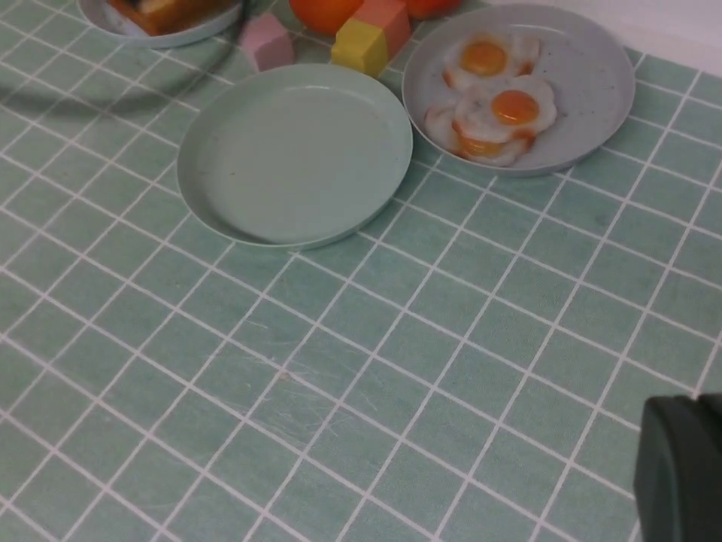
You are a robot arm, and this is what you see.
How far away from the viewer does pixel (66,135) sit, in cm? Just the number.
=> 62.7
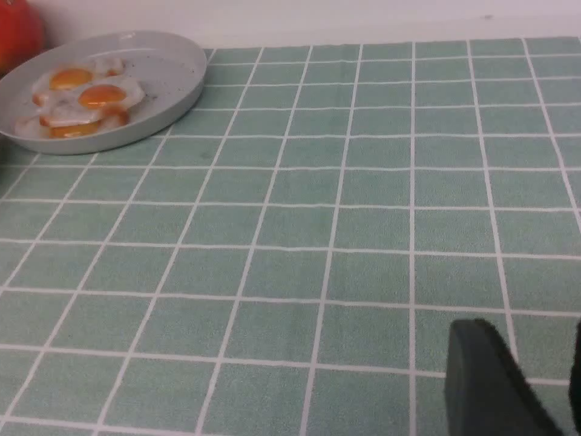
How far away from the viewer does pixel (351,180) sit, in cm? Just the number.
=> 37.4
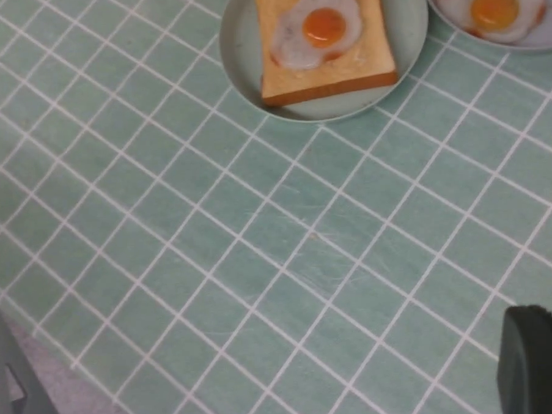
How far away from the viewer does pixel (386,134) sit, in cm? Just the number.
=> 46.3
